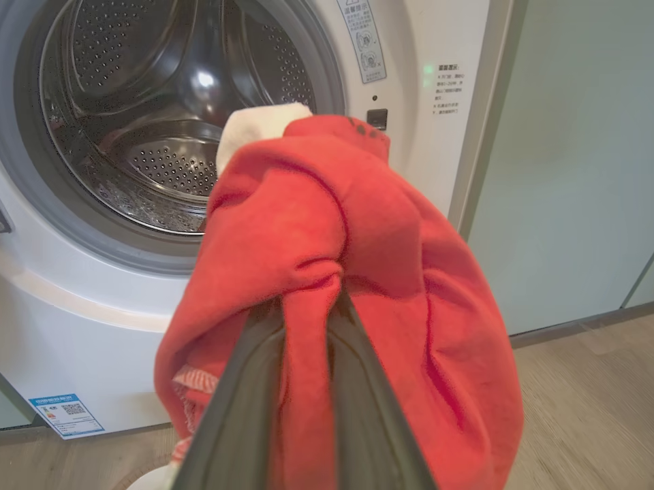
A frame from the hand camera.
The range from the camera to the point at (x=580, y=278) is 57.9 cm.
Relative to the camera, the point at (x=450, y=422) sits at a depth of 11.0 cm.
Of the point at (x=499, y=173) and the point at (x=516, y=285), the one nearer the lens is the point at (x=499, y=173).
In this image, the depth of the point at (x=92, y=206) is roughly 36.1 cm.
